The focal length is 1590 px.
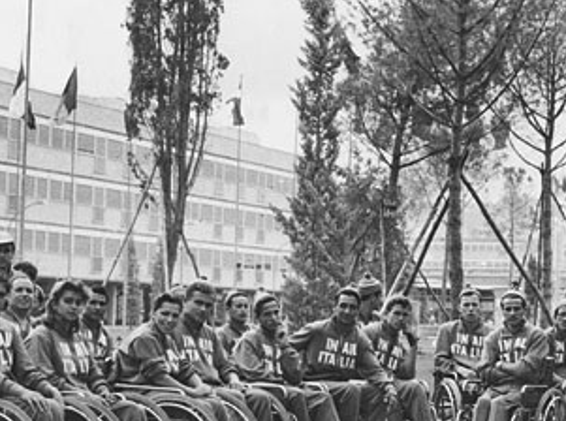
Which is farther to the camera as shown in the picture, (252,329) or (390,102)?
(390,102)

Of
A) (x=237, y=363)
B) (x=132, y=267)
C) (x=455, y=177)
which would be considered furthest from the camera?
(x=132, y=267)

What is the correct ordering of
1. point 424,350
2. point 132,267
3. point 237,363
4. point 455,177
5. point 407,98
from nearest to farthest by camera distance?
point 237,363, point 455,177, point 407,98, point 424,350, point 132,267

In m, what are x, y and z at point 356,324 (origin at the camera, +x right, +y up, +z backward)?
(0.56, -0.87, -12.23)

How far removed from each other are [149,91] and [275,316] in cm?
1285

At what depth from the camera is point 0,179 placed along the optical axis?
54925 mm

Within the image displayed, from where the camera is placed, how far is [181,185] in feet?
77.6

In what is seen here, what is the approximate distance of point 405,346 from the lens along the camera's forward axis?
41.8 ft

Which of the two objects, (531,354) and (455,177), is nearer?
(531,354)

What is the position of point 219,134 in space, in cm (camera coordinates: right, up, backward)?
(-263, 313, -6552)

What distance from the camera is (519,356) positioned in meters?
12.5

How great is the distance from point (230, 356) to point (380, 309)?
3.09 meters

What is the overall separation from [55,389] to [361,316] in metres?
4.12

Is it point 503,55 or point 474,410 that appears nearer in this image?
point 474,410

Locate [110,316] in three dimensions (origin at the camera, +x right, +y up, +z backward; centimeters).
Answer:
(-639, -393, -5846)

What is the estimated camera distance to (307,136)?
4359cm

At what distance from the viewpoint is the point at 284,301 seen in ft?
128

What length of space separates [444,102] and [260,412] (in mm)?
14631

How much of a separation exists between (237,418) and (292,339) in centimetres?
164

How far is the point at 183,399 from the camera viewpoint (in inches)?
387

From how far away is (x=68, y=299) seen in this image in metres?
9.83

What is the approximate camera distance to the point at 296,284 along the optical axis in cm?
3913

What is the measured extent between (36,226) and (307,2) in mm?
19790
